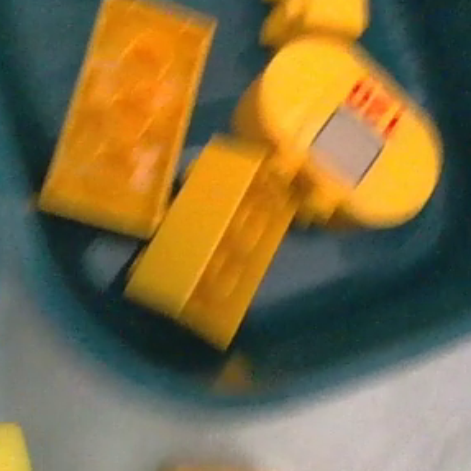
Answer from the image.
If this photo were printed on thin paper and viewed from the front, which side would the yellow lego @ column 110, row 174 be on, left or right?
Left
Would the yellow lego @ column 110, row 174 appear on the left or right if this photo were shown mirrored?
Right
